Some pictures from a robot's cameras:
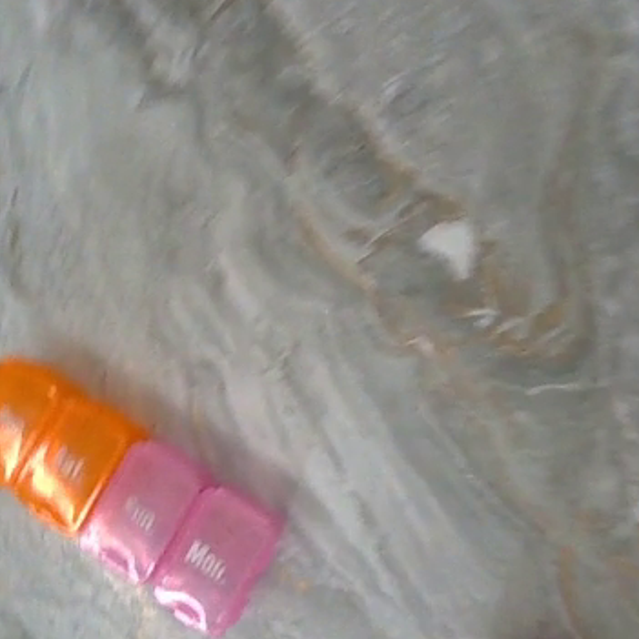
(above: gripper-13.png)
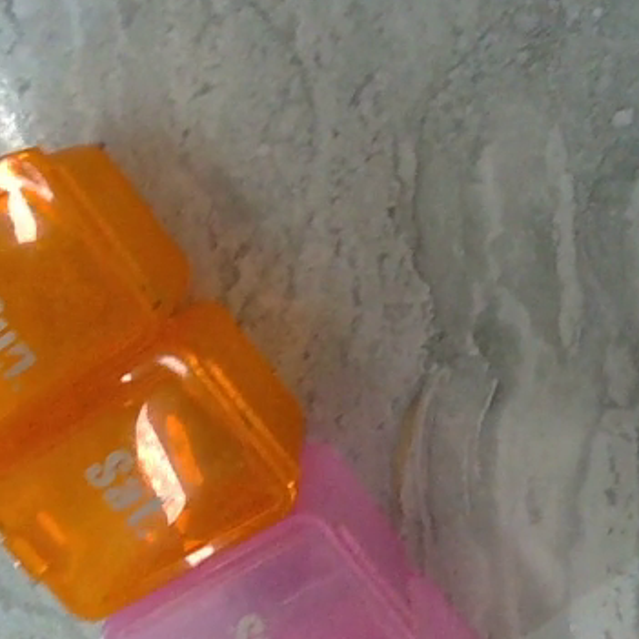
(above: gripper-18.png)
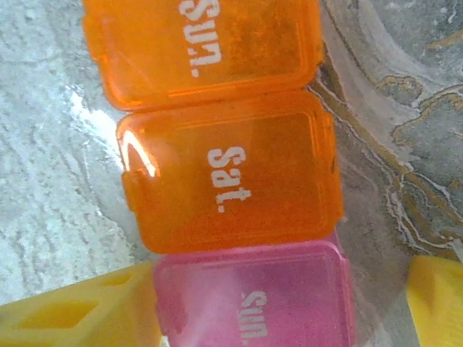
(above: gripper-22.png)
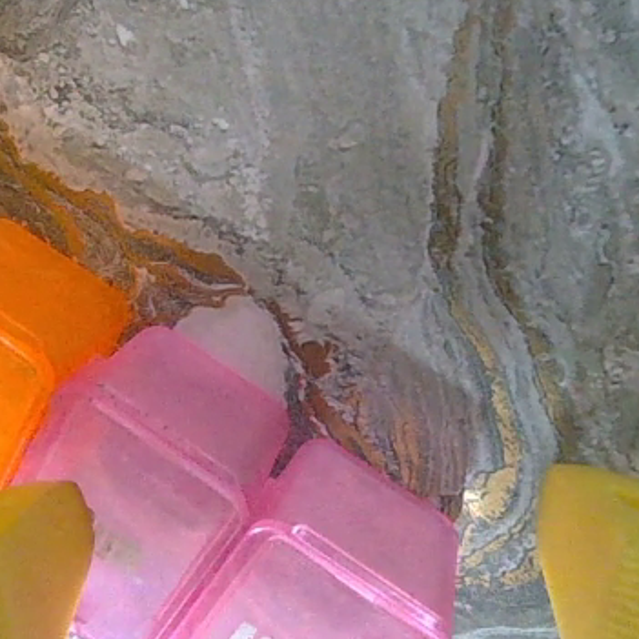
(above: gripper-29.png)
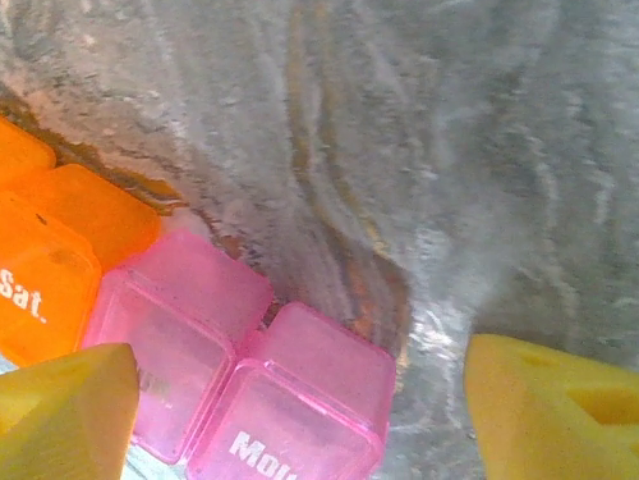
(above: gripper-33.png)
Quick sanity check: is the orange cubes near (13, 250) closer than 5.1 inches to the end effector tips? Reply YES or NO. YES
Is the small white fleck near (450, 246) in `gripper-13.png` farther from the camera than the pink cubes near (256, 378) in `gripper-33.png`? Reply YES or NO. YES
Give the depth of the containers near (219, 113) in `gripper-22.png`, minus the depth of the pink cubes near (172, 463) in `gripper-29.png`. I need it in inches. -0.8 inches
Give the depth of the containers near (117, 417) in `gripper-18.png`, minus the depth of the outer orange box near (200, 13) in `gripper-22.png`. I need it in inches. 1.0 inches
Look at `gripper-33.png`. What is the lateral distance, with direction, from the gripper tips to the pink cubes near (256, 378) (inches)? 0.3 inches left
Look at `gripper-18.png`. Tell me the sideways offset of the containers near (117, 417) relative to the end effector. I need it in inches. 1.0 inches left
